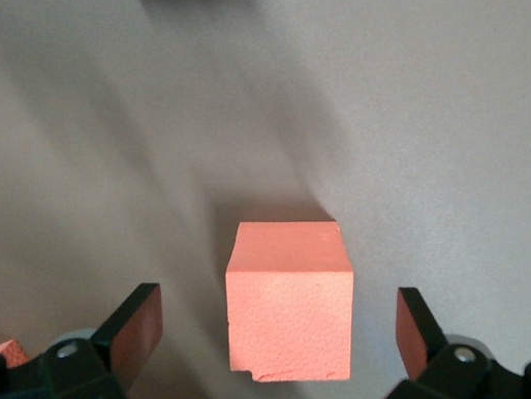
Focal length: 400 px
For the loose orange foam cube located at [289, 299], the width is 5.9 centimetres.
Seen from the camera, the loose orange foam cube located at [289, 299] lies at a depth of 18.6 centimetres.
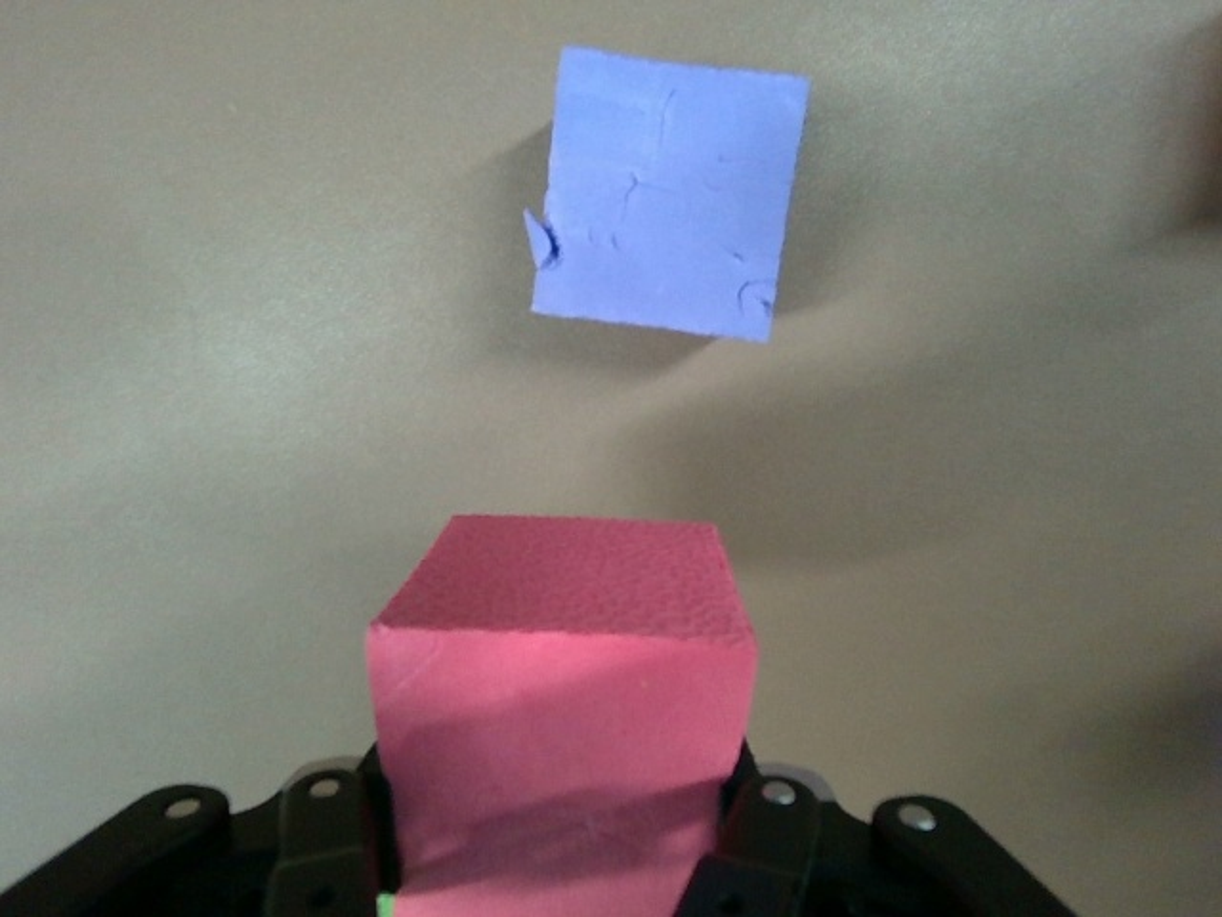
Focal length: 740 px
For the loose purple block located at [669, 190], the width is 5.9 centimetres.
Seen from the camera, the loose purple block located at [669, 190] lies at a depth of 17.7 centimetres.
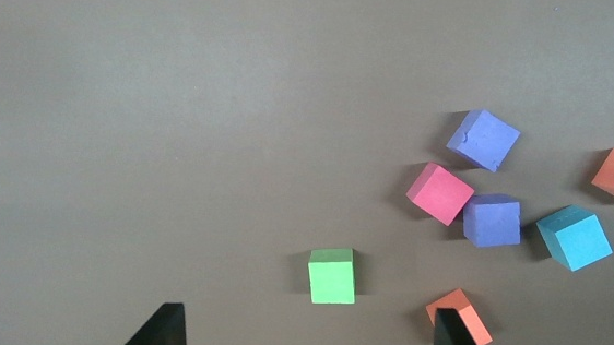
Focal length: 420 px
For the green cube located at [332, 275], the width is 6.3 centimetres.
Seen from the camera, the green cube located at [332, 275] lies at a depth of 58.0 centimetres.
